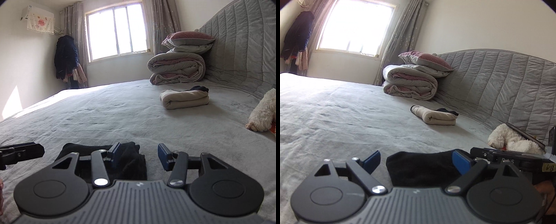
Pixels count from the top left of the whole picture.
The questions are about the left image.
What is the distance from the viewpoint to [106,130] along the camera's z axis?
14.44 inches

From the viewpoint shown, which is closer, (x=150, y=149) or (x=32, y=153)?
(x=32, y=153)

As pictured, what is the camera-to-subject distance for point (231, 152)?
7.39 inches

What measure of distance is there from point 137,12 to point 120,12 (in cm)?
37.5

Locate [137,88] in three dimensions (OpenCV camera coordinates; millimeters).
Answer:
(-10, -213, 1029)

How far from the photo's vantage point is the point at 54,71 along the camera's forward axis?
213.6 cm

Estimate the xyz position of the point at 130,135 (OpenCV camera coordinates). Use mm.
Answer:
(-20, 55, 318)

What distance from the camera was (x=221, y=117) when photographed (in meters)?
0.327

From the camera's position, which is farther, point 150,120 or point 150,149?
point 150,120

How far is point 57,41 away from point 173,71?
2589 mm

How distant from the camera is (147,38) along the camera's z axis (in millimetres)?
2283

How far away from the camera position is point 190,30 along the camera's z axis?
5.219 ft

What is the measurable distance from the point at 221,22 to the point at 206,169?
1168 millimetres

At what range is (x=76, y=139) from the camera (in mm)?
332

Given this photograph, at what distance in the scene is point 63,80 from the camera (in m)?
2.432

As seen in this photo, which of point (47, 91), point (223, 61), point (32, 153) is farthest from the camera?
point (47, 91)

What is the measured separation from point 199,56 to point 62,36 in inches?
113.50
